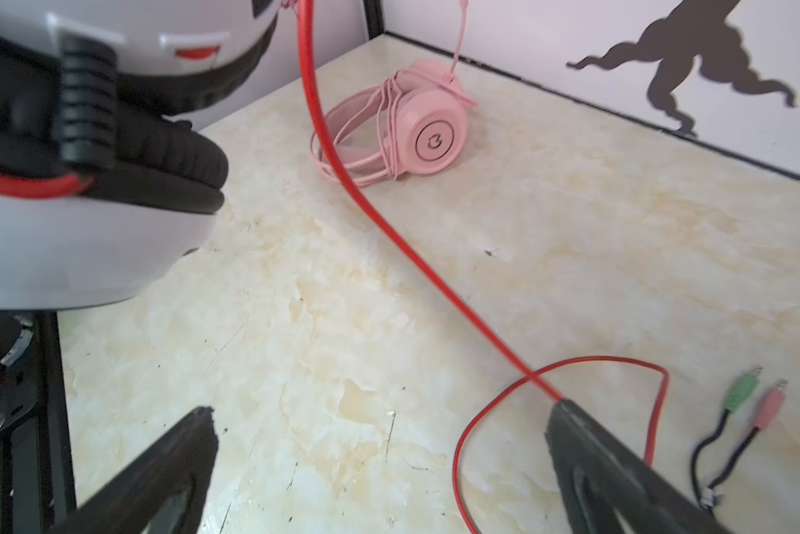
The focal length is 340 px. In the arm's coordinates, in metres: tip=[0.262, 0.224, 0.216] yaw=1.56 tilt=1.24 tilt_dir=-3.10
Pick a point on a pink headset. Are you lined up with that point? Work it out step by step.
Pink headset: at (420, 100)
Going straight down, the gripper lands at: (417, 518)
Offset right in the picture ~ 0.037 m
Offset up in the picture ~ 0.344 m
Picture right, in the arm's axes = (cos(yaw), sin(yaw)) = (cos(1.56), sin(1.56)) = (0.011, 1.000)
Picture up, in the arm's axes = (-sin(yaw), cos(yaw)) = (-1.000, 0.011)
Move = offset right * picture right + offset up * picture up = 0.037 * (0.011, 1.000) + 0.344 * (-1.000, 0.011) = (-0.344, 0.041) m
Goal = tip + move = (0.262, 0.224) + (-0.344, 0.041) = (-0.082, 0.265) m
Length of the move = sqrt((-0.344)**2 + 0.041**2) = 0.346 m
Lined up (within 0.02 m)? 0.346 >= 0.02, so no
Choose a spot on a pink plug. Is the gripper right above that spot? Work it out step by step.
Pink plug: at (772, 403)
Going straight down, the gripper lands at: (417, 518)
Offset right in the picture ~ 0.260 m
Offset up in the picture ~ 0.055 m
Picture right, in the arm's axes = (cos(yaw), sin(yaw)) = (cos(1.56), sin(1.56)) = (0.011, 1.000)
Picture up, in the arm's axes = (-sin(yaw), cos(yaw)) = (-1.000, 0.011)
Move = offset right * picture right + offset up * picture up = 0.260 * (0.011, 1.000) + 0.055 * (-1.000, 0.011) = (-0.052, 0.261) m
Goal = tip + move = (0.262, 0.224) + (-0.052, 0.261) = (0.210, 0.485) m
Length of the move = sqrt((-0.052)**2 + 0.261**2) = 0.266 m
Lined up (within 0.02 m)? 0.266 >= 0.02, so no
